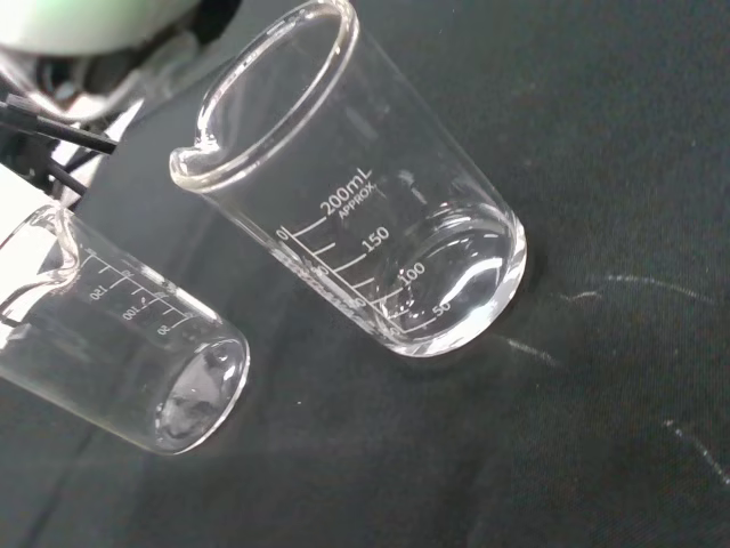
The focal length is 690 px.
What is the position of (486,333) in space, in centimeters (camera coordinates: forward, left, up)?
(21.8, -3.7, -1.8)

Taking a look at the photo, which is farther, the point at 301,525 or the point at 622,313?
the point at 301,525

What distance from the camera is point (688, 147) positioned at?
21.0 centimetres

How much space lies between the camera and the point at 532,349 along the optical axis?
0.665 feet

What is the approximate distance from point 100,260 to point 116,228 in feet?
0.927

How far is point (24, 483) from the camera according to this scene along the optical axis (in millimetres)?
372

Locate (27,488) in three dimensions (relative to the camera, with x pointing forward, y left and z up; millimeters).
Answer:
(365, 176, -110)

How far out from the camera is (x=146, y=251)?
1.490 ft

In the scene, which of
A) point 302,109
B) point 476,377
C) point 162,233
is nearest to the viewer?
point 302,109

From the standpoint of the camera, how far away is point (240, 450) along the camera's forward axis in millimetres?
266

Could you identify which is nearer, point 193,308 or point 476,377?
point 476,377

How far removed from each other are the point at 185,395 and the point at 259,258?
8.0 centimetres

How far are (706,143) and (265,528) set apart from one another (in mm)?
183

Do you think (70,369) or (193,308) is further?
(193,308)

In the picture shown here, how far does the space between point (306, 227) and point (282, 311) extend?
0.406ft

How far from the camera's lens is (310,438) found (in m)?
0.243

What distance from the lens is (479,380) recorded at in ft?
0.686

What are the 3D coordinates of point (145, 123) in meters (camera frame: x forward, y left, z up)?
(0.640, 0.203, 0.139)

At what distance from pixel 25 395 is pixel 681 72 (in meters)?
0.411

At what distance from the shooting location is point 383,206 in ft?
0.612

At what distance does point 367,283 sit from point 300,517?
82mm

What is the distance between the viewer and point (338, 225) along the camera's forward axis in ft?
0.607

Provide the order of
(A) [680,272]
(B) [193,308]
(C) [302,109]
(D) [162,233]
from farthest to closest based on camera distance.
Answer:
(D) [162,233]
(B) [193,308]
(A) [680,272]
(C) [302,109]
